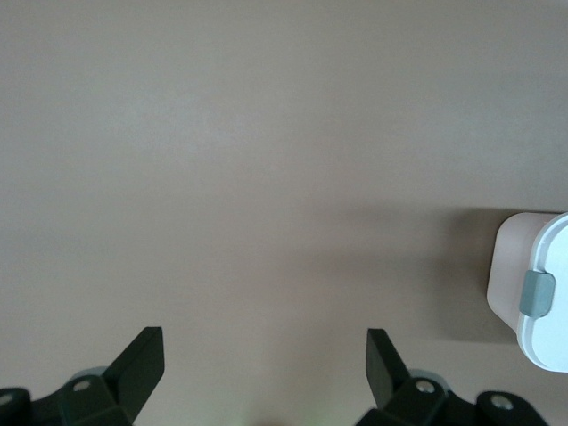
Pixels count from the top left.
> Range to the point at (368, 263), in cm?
61.9 cm
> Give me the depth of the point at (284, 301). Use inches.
24.9 in
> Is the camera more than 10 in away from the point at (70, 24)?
yes
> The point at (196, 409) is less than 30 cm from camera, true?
no
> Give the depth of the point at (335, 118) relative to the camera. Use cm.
58.7 cm
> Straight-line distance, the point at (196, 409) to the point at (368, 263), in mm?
437 mm
